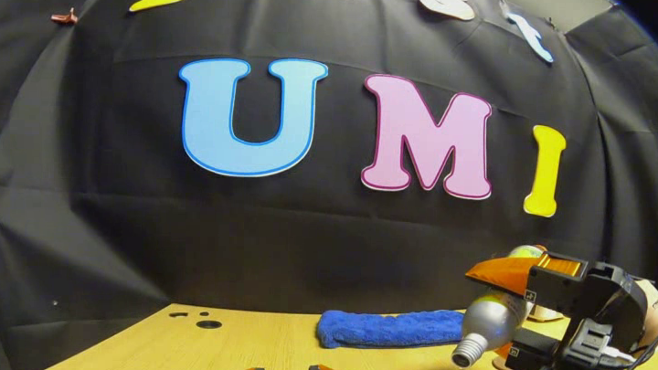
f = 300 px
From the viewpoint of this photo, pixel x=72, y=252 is 44.7 cm away.
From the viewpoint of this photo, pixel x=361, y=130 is 64.1 cm away.
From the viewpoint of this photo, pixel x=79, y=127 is 49.1 cm away.
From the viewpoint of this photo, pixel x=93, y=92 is 50.8 cm away.
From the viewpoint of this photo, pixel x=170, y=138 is 55.3 cm away.
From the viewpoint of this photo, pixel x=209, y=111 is 57.0 cm away.
